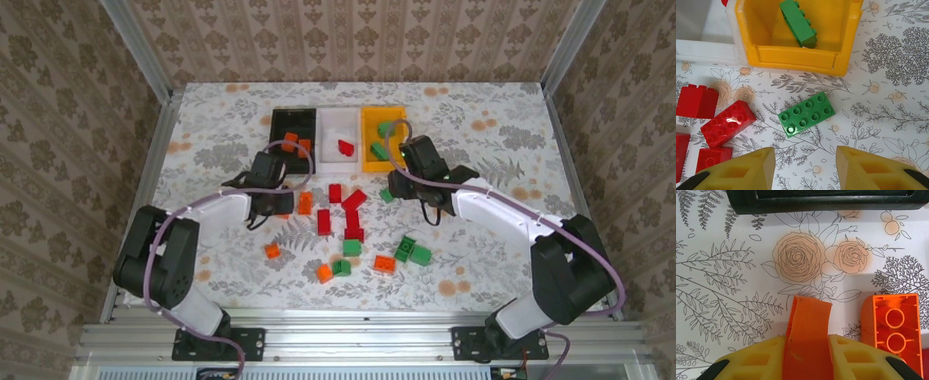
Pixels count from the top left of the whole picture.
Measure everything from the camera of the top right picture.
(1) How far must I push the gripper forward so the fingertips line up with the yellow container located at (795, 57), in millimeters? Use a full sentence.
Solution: For the fingertips to be even with the yellow container located at (795, 57), the arm must advance 108 mm.
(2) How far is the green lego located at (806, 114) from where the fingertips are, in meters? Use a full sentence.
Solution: Measured at the fingertips, my distance to the green lego located at (806, 114) is 0.090 m.
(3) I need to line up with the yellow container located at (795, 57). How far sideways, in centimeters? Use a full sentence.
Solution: In the left-right direction, the yellow container located at (795, 57) is displaced from the claw by 1.0 cm to the left.
